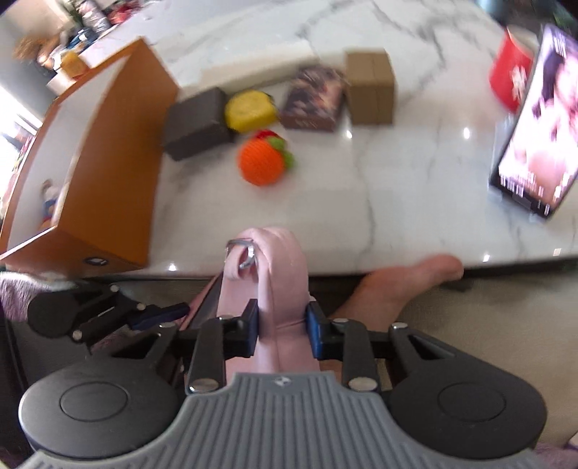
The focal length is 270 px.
Tell me the distance from the viewpoint to the surface at <306, 429>. In millimeters, please.
Answer: 41 millimeters
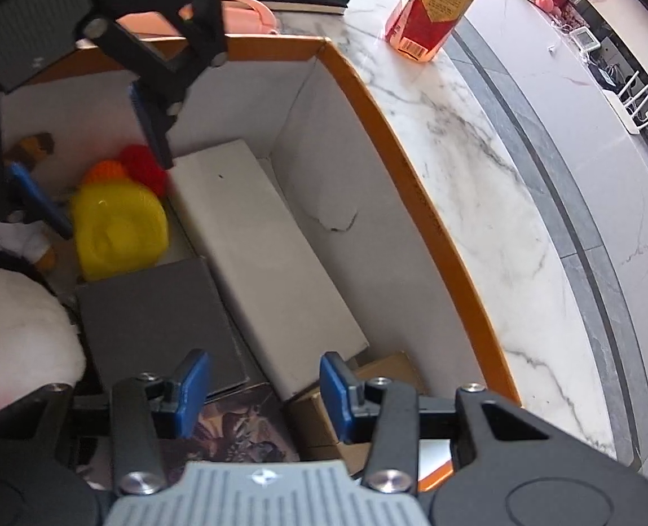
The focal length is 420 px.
Tell me the distance from the viewpoint to the surface at <80, 403>. In millimeters, please.
Answer: 79 millimeters
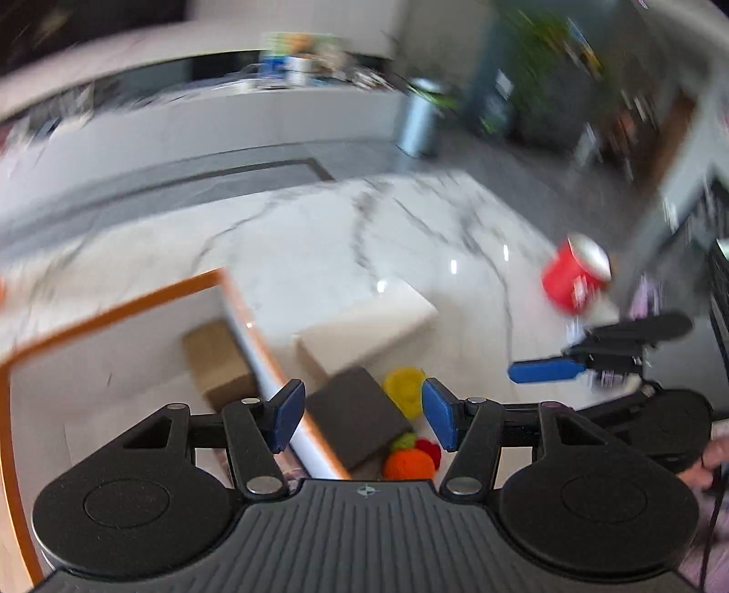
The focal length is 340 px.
Tell me the distance from the viewpoint to the surface at <518, 463>. In millimeters, please.
Answer: 286 millimeters
